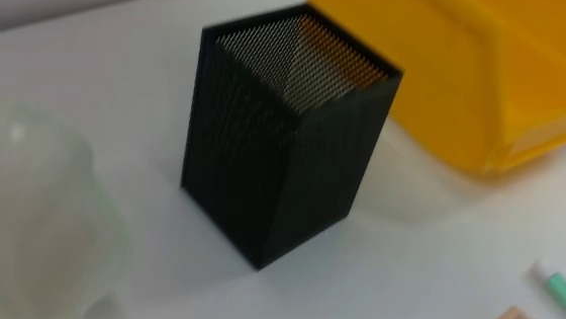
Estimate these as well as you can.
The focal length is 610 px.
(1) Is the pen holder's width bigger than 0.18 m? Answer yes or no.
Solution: No.
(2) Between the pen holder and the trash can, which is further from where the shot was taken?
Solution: trash can
